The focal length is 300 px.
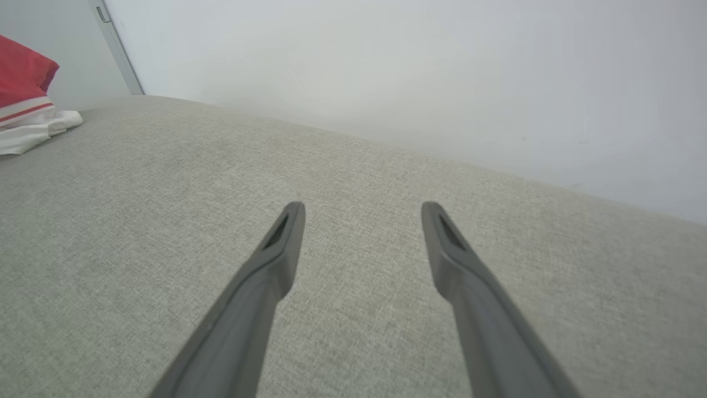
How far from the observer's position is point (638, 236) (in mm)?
206

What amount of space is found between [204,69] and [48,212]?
1.738 feet

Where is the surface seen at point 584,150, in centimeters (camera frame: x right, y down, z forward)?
(31.3, -6.6, 38.2)

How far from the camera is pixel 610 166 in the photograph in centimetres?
37.6

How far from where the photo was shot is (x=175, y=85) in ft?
2.43

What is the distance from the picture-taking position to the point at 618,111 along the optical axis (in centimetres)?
34.0

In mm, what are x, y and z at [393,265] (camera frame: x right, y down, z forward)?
(25, 41, 183)

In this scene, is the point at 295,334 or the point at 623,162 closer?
the point at 295,334

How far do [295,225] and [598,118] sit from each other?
0.43 m

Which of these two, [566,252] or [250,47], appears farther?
[250,47]

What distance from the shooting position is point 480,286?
0.237ft

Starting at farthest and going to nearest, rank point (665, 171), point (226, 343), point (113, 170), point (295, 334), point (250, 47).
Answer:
1. point (250, 47)
2. point (665, 171)
3. point (113, 170)
4. point (295, 334)
5. point (226, 343)

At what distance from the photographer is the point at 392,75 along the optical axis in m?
0.45

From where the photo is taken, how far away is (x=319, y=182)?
0.840 feet

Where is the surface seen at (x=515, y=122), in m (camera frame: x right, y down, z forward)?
(0.229, -0.109, 0.405)

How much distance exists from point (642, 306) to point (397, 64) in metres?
0.40

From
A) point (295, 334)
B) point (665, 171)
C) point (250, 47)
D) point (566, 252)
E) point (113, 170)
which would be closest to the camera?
point (295, 334)

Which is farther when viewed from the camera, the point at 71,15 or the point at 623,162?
the point at 71,15

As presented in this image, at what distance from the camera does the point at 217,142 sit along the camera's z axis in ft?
1.07

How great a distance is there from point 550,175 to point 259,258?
0.47 meters

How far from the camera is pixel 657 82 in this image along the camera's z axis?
1.006 ft

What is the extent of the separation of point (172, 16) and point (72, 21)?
0.926 ft

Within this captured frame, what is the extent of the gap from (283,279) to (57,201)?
0.28 metres
